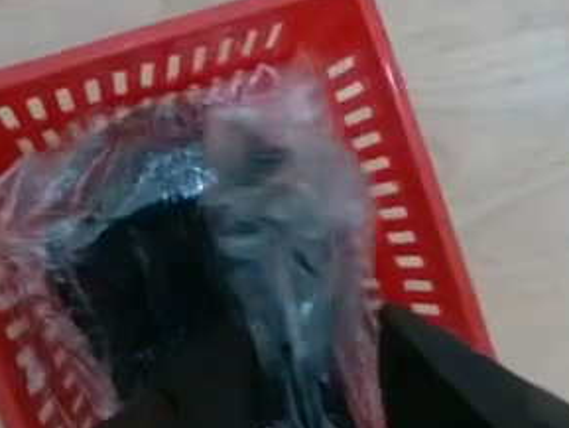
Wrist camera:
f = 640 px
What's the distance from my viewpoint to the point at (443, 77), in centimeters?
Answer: 22.2
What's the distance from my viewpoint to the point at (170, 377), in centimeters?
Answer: 7.6
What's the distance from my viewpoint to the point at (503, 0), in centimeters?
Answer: 22.7
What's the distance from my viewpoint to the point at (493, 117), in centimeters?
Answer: 22.7
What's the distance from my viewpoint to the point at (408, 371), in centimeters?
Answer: 8.9
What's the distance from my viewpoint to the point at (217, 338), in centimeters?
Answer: 9.0
